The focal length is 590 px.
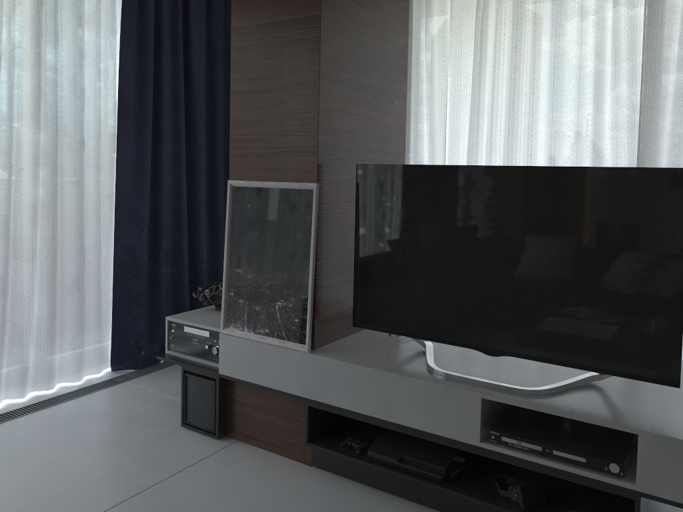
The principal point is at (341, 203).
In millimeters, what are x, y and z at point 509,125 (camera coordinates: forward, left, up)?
(3463, -990, 457)

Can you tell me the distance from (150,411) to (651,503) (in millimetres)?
2317

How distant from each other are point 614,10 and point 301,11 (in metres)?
1.78

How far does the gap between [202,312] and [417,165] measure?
146cm

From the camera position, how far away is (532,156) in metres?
3.44

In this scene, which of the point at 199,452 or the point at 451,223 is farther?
the point at 199,452

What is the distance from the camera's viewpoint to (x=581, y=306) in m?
2.03

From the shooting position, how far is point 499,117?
141 inches

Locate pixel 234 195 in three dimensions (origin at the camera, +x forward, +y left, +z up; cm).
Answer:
(268, 49, 4)

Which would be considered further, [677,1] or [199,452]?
[677,1]

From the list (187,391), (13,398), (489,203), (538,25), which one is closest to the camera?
(489,203)

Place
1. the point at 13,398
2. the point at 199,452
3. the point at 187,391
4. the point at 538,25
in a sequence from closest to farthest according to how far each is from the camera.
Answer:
the point at 199,452 → the point at 187,391 → the point at 13,398 → the point at 538,25

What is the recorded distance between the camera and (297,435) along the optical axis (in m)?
2.54

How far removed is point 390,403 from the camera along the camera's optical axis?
2.22 m

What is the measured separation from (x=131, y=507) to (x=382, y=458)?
94 cm

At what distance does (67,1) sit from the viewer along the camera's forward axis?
3284 mm

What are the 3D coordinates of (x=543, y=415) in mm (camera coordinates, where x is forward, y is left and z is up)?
(2153, -737, -774)

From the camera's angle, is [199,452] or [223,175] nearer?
[199,452]

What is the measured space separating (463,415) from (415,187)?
87cm

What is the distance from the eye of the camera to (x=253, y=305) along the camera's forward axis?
2.61 metres

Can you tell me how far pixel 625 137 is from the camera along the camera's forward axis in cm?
318

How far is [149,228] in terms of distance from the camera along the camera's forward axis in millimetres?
3844

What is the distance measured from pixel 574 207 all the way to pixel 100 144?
2.67 metres
